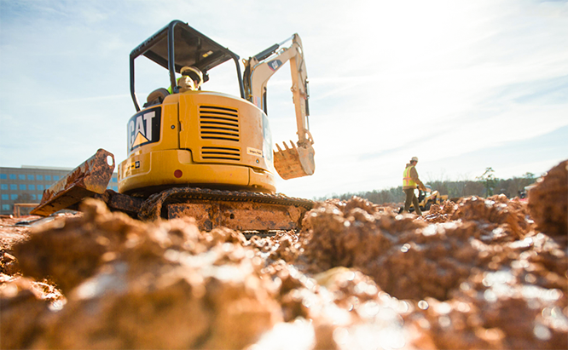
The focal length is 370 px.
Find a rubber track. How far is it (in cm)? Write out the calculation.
Position in the image: (213, 196)
Endpoints: (143, 203), (312, 201)
Apparent size = √((312 − 143)² + (203 − 201)²) = 169 px
Physical size ≈ 187.9 cm
Distance from the camera = focal length × physical size ÷ apparent size = 370 × 187.9 ÷ 169 = 411.4 cm
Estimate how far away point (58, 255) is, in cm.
163.2
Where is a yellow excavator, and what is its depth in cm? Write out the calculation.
Position in the image: (201, 143)
Endpoints: (32, 212), (306, 100)
Apparent size = √((306 − 32)² + (212 − 100)²) = 296 px
Physical size ≈ 352.5 cm
Distance from the camera = focal length × physical size ÷ apparent size = 370 × 352.5 ÷ 296 = 440.6 cm
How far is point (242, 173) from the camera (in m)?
4.45
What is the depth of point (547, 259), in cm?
162.0
